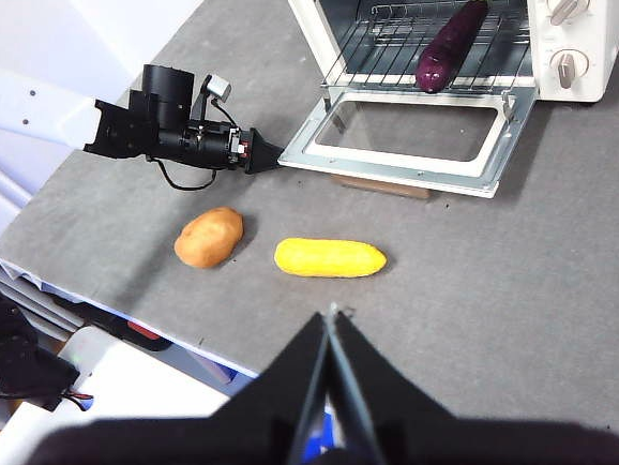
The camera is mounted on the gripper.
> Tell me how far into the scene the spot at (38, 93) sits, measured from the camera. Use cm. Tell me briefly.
52 centimetres, roughly.
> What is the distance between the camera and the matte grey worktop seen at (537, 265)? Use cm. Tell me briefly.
Looks like 47 centimetres.
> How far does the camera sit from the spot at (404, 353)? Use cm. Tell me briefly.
47 centimetres from the camera.
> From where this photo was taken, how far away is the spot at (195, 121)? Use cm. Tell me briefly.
About 62 centimetres.
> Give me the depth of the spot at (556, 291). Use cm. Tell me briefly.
Estimated at 44 centimetres.
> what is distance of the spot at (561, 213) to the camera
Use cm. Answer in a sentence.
I'd estimate 49 centimetres.
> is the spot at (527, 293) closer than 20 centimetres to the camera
no
